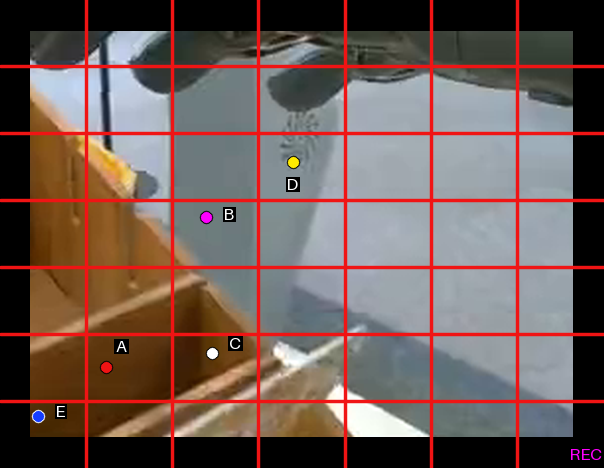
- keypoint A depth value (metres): 0.181
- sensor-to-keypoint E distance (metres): 0.171
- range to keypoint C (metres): 0.199
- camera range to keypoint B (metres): 1.476
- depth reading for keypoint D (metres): 1.424
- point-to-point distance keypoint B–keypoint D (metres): 0.183
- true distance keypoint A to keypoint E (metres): 0.018
